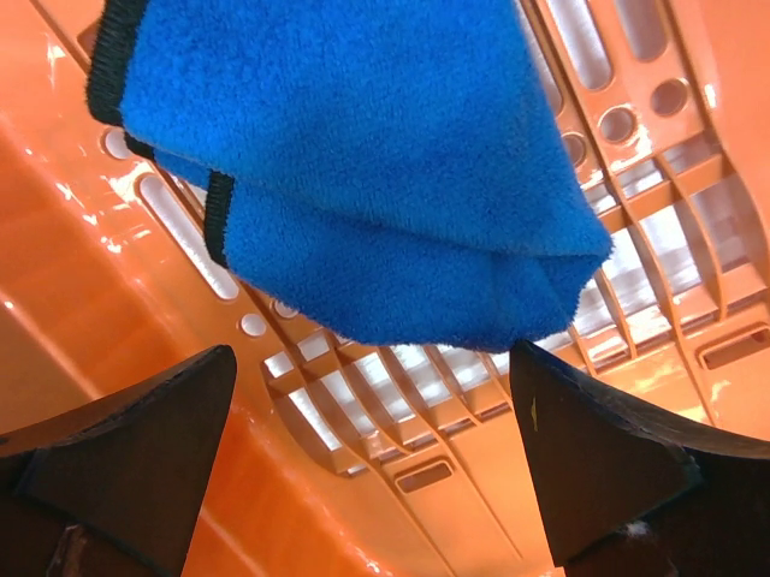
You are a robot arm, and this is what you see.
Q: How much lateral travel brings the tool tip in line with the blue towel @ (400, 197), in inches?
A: 0.3 in right
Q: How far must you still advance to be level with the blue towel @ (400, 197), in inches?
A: around 0.5 in
